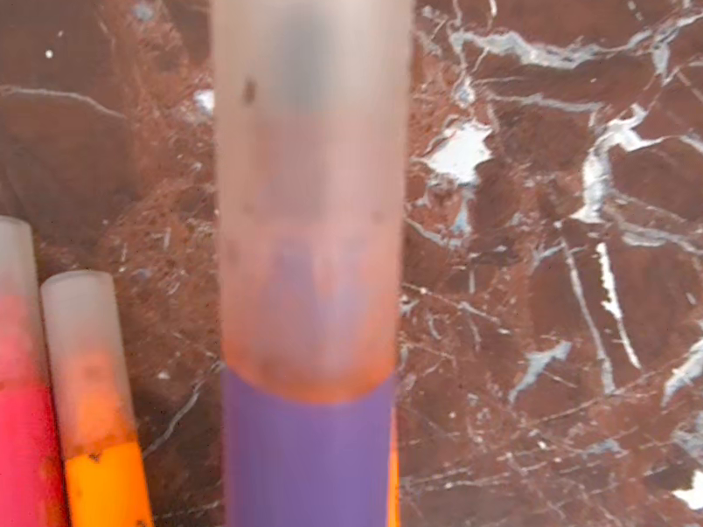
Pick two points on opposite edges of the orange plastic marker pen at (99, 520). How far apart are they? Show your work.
True size ~ 1.5 cm
Opposite edges: (71, 524), (151, 514)
Size in pixels = sqrt((151 - 71)**2 + (524 - 514)**2) = 81 px
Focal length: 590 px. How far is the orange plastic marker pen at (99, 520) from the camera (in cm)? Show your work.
Depth = focal length * true size / size in pixels = 590 * 1.5 / 81 = 10.9 cm
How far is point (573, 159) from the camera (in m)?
0.168
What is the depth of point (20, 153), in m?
0.147
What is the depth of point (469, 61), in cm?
17.3
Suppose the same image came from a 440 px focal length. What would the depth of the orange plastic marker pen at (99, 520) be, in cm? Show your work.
Depth = focal length * true size / size in pixels = 440 * 1.5 / 81 = 8.1 cm
